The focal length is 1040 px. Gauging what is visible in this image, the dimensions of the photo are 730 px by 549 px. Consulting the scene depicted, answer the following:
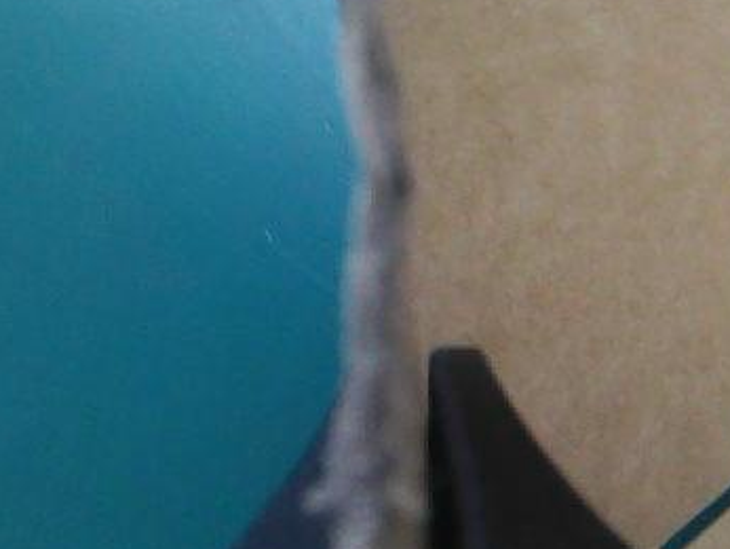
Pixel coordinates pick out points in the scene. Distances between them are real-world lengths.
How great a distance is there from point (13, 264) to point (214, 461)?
0.096 metres

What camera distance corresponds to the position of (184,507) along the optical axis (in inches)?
14.01

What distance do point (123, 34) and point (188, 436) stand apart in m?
0.135

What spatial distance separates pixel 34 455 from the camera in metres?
0.370

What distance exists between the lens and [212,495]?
13.89 inches

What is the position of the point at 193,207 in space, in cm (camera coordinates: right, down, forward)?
(-5.7, -2.2, 34.6)

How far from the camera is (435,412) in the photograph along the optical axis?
104 mm

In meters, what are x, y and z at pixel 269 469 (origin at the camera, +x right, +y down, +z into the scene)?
(-0.030, 0.062, 0.346)

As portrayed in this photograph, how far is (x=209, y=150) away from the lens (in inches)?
13.52

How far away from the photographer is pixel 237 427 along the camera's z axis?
0.349m

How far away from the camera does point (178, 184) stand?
0.347 meters

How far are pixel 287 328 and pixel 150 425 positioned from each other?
58 mm

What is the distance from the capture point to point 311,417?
341 mm

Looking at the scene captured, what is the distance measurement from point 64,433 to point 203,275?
0.073 meters

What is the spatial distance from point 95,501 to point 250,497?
0.179 feet

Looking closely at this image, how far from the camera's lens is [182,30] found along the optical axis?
34.3cm

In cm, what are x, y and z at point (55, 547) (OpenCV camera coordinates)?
(-10.3, 9.0, 37.0)

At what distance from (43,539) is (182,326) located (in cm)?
8.8
